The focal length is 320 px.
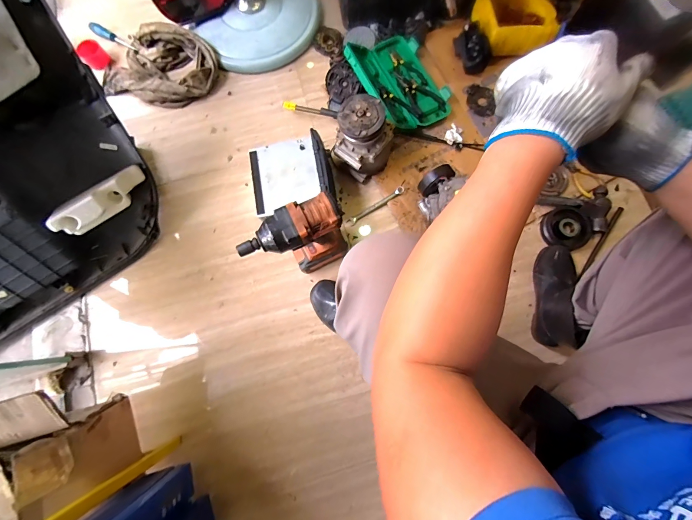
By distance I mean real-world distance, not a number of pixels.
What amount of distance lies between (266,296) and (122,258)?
386mm

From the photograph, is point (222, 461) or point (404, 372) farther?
point (222, 461)

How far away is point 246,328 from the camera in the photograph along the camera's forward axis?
802 millimetres

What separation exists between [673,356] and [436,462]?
37.4cm

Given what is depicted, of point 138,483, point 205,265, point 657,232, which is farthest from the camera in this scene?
point 205,265

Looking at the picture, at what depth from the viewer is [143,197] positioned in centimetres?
81.3

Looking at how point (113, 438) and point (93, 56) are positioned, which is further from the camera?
point (93, 56)

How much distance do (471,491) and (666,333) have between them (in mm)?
394

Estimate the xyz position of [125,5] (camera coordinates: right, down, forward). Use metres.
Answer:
(-0.677, -0.784, 0.992)

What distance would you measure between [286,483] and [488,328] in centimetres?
70.3

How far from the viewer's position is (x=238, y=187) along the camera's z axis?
882 mm

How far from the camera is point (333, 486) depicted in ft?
2.335

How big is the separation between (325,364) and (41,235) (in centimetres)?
69.4

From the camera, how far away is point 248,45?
93.7cm

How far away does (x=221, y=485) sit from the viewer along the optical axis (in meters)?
0.720

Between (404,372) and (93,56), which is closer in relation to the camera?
(404,372)

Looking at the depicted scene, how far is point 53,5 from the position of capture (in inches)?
41.70

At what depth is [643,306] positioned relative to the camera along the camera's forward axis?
39.8 centimetres

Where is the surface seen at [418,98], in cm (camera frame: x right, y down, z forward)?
(20.9, -46.2, 89.5)

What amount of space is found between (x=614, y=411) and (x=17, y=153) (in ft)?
3.619

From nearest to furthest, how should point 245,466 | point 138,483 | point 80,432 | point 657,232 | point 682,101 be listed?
point 657,232 → point 80,432 → point 138,483 → point 245,466 → point 682,101

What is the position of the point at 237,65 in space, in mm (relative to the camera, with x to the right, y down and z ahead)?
(-320, -580, 949)

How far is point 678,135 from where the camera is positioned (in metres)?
0.281
